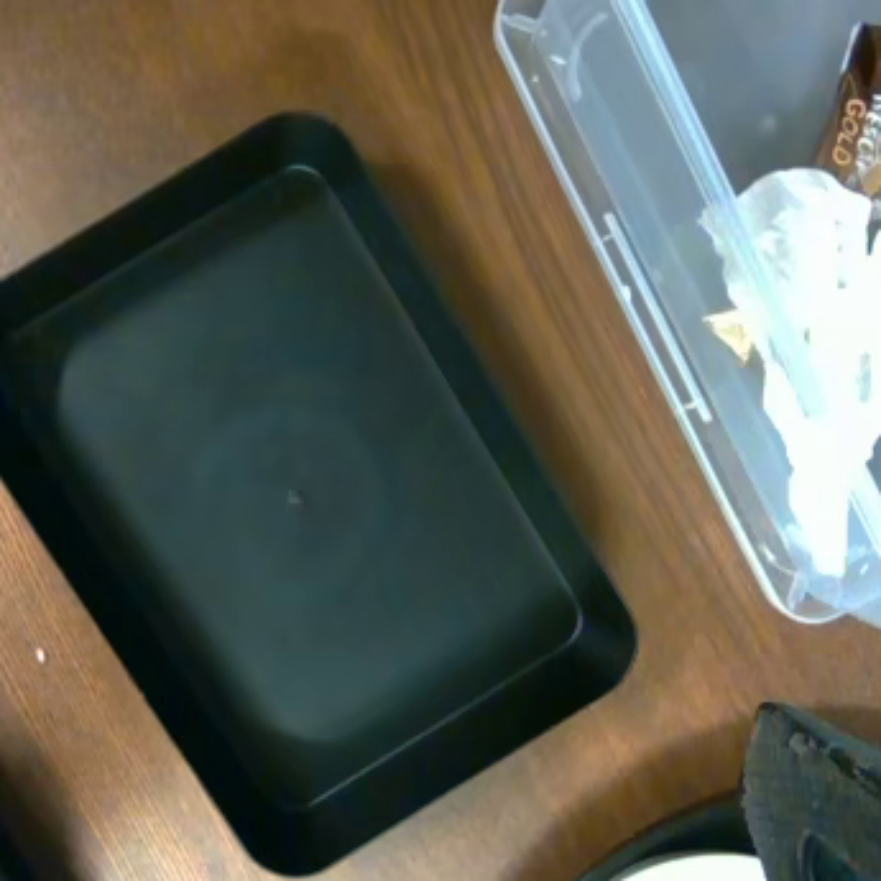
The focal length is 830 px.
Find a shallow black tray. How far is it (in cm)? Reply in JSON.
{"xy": [225, 397], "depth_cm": 36.5}
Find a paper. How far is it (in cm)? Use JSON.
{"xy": [872, 297], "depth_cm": 33.9}
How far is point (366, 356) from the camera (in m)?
0.368
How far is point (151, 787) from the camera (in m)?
0.375
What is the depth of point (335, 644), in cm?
37.5
